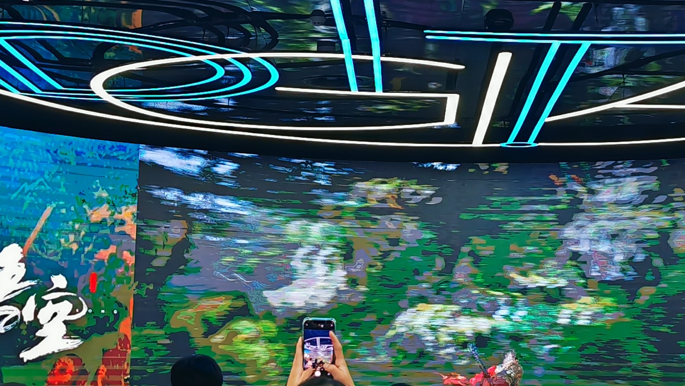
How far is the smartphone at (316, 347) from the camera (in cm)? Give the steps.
Edges: (314, 318), (314, 370)
Actual span across the line of sight ≈ 11.8 cm
Span in the image = 370 - 318 = 52 px
Focal length ≈ 1570 px
Distance = focal length * actual span / span in the image = 1570 * 11.8 / 52 = 356.3 cm
